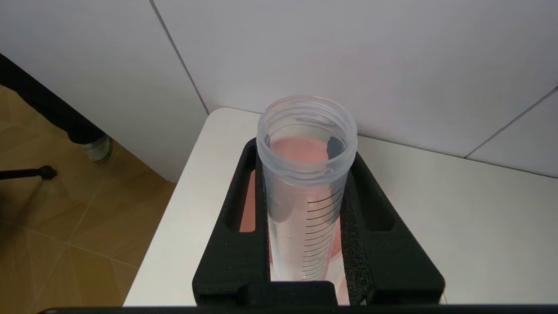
### Of the two, pixel (152, 100) and pixel (484, 78), which one is farther back? Answer in a sentence.
Comparing pixel (484, 78) and pixel (152, 100), the more distant object is pixel (152, 100).

### What's the z-distance of pixel (126, 293) from the camera, in meters? Answer in a sentence.
Pixel (126, 293) appears at a camera distance of 1.044 metres.

### Work out whether the emptied red tube at (304, 183) or pixel (423, 209) is the more distant one. Answer in a sentence.
In terms of distance to the camera, between the emptied red tube at (304, 183) and pixel (423, 209) the larger belongs to pixel (423, 209).

